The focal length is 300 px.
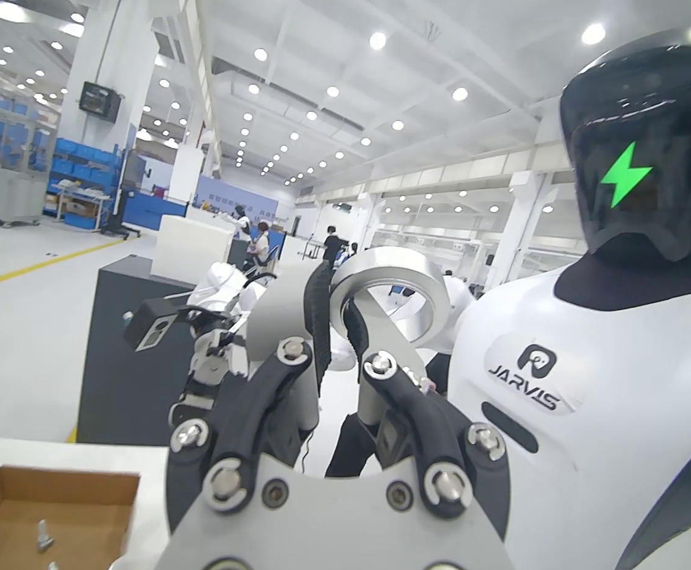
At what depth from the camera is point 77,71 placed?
13.526 feet

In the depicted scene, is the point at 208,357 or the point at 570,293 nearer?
the point at 570,293

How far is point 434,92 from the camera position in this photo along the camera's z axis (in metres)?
5.701

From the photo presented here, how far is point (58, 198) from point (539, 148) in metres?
9.054

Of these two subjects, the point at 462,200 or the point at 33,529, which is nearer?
the point at 33,529

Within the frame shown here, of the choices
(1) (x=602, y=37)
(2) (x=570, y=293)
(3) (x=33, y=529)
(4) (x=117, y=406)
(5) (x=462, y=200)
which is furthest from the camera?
(5) (x=462, y=200)

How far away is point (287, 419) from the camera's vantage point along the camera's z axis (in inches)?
3.41

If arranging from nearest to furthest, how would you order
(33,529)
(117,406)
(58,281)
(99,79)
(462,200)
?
(33,529) < (117,406) < (58,281) < (99,79) < (462,200)

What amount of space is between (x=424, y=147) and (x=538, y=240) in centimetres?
339.9

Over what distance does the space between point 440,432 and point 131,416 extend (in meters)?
1.455

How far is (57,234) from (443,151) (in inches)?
312.65

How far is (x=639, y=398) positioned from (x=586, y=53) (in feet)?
20.599

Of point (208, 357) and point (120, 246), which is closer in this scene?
point (208, 357)

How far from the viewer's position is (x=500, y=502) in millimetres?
63

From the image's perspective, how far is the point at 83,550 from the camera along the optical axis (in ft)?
1.217

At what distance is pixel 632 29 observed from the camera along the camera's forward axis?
3557 millimetres

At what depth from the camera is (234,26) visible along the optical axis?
5.353m

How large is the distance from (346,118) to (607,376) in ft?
26.708

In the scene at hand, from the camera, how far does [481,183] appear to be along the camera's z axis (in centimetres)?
695.7

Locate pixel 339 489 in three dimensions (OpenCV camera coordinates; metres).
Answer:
(-0.001, 0.044, 0.061)

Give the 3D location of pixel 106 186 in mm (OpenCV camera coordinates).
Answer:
(-4123, -1706, 4780)

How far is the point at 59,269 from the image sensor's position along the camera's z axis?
3141 mm

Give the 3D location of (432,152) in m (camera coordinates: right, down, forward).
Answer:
(2.150, -3.278, 7.270)
